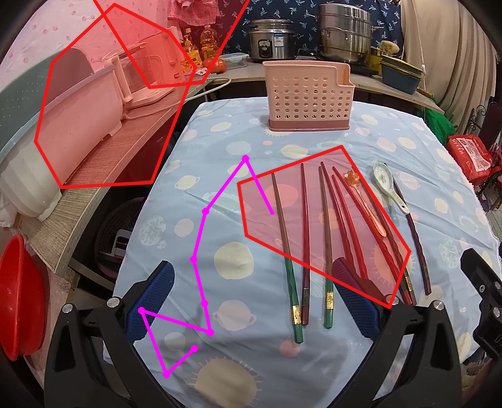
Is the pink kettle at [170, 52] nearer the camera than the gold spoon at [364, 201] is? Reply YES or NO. NO
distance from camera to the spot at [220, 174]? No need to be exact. 12 inches
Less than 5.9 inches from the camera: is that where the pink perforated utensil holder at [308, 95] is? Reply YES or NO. NO
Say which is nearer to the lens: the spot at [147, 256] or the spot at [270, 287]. the spot at [270, 287]
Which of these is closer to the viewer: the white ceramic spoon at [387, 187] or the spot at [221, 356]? the spot at [221, 356]
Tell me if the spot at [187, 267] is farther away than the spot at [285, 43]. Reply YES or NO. NO
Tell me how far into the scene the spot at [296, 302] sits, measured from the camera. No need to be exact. 7 inches
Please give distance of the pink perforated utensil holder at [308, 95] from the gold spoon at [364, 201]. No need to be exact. 9 inches
